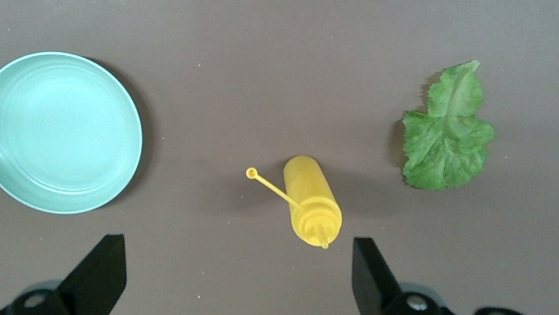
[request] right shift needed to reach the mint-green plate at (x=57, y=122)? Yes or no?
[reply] No.
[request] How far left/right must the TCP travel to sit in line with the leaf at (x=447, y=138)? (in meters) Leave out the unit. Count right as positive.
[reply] +0.237
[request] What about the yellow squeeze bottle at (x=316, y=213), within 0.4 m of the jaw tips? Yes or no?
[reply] Yes.
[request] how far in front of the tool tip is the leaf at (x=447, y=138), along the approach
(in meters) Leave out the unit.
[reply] 0.314
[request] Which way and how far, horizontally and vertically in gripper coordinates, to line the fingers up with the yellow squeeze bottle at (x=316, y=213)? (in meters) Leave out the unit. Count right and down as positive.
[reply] (+0.056, +0.060)
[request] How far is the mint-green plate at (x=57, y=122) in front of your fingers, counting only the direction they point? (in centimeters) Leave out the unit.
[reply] 31.8
